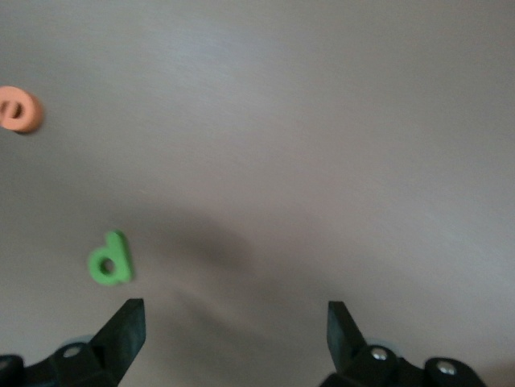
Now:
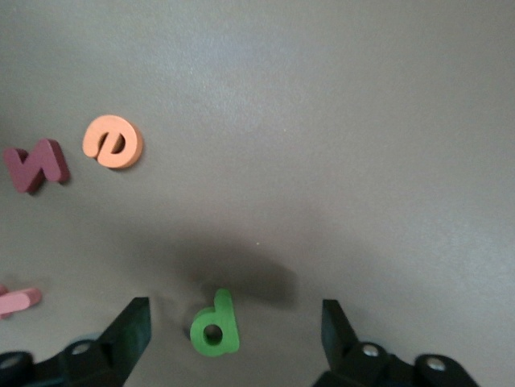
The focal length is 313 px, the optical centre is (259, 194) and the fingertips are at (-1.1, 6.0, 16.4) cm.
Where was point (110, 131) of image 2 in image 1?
[9, 99]
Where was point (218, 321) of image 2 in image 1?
[110, 255]
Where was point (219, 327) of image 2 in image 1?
[111, 260]
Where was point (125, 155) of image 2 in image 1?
[23, 119]
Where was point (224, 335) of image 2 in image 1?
[115, 266]
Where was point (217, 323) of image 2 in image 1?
[110, 257]
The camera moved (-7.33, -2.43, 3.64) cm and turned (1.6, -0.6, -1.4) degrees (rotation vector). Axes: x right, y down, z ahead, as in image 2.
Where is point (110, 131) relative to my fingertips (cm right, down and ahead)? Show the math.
Same point in image 1: (9, 99)
Lens distortion: small
Without the rotation = (9, 99) rotated by (-1.6, 0.6, 1.4) degrees = (19, 103)
Disparity in x = 19 − 110 = -91 px
Pixels from centre = 19 − 259 = -240 px
Depth = (focal length × move right − pixels from centre × move ahead) ÷ disparity = (313 × (-7.33) − (-240) × 3.64) ÷ (-91) = (-2294.29 − (-873.6)) ÷ (-91) = -1420.69 ÷ (-91) = 15.6 cm
Right of the camera = (x − centre x) × depth ÷ focal length = (110 − 259) × 15.6 ÷ 313 = -7.4 cm
Down from the camera = (y − centre y) × depth ÷ focal length = (131 − 194) × 15.6 ÷ 313 = -3.1 cm
Offset = (right, down, depth) − fingertips = (-7.4, -3.1, 15.6) − (-1.1, 6.0, 16.4) = (-6.3, -9.1, -0.8) cm
Is that point where the fingertips would close? no
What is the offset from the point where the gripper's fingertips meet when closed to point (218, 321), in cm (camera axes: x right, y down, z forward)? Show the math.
Same point in image 1: (110, 255)
Lens distortion: small
Without the rotation = (110, 255) rotated by (-1.6, 0.6, 1.4) degrees = (112, 260)
Disparity in x = 112 − 218 = -106 px
Pixels from centre = 112 − 259 = -147 px
Depth = (focal length × move right − pixels from centre × move ahead) ÷ disparity = (313 × (-7.33) − (-147) × 3.64) ÷ (-106) = (-2294.29 − (-535.08)) ÷ (-106) = -1759.21 ÷ (-106) = 16.6 cm
Right of the camera = (x − centre x) × depth ÷ focal length = (218 − 259) × 16.6 ÷ 313 = -2.2 cm
Down from the camera = (y − centre y) × depth ÷ focal length = (321 − 194) × 16.6 ÷ 313 = 6.7 cm
Offset = (right, down, depth) − fingertips = (-2.2, 6.7, 16.6) − (-1.1, 6.0, 16.4) = (-1.1, 0.7, 0.2) cm
Is that point where the fingertips would close? yes
